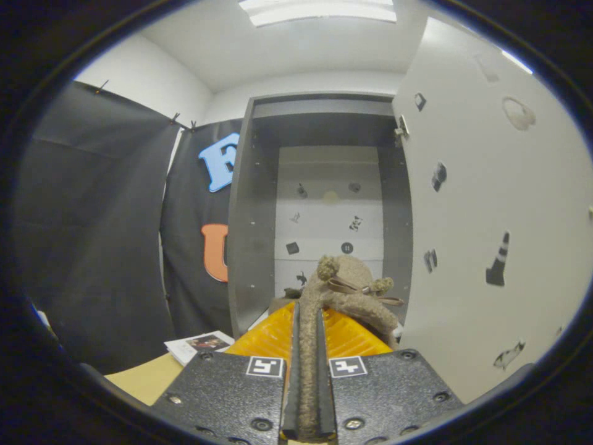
From the camera's point of view, is the surface at (155,125) more than 2000 millimetres away?
A: Yes
B: No
Answer: B
How long would a straight line from the surface at (327,357) to the surface at (293,157) be?
A: 99 millimetres
B: 366 millimetres
C: 190 millimetres
D: 704 millimetres
Answer: D
How much more remote from the camera is the surface at (159,172) than the surface at (327,357)?
A: 4547 millimetres
B: 813 millimetres
C: 2561 millimetres
D: 1443 millimetres
Answer: B
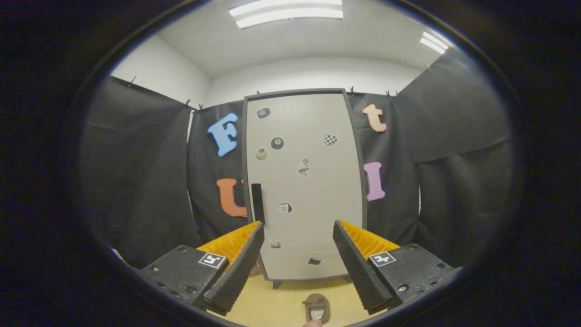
From the camera's point of view, is the surface at (358,125) more than 500 millimetres away?
A: No
B: Yes
Answer: B
How long would a straight line from the surface at (360,129) to the surface at (253,101) be?
A: 965 millimetres
B: 1671 millimetres
Answer: A
How much more remote from the camera is the surface at (360,129) than the surface at (286,97)?
A: 454 millimetres
B: 642 millimetres
C: 321 millimetres
Answer: B
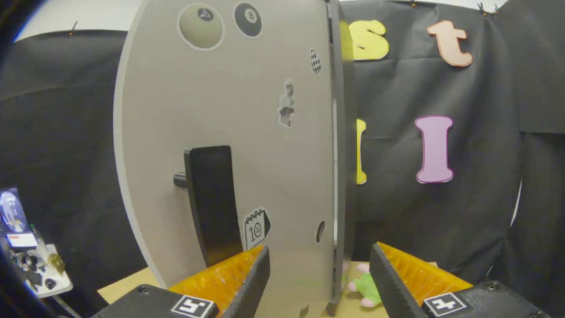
From the camera's point of view, is the surface at (385,91) more than 2000 millimetres away?
A: Yes
B: No
Answer: B
How long would a straight line from the surface at (460,243) to the surface at (406,198) be?
A: 225 millimetres
B: 126 millimetres
C: 402 millimetres
Answer: C
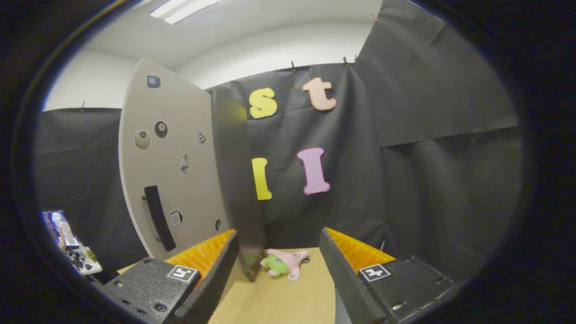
From the camera's point of view, is the surface at (364,90) more than 2000 millimetres away?
A: Yes
B: No
Answer: B
How long would a straight line from the surface at (295,52) to the surface at (364,90) be?
A: 671 millimetres
B: 1475 millimetres
Answer: A
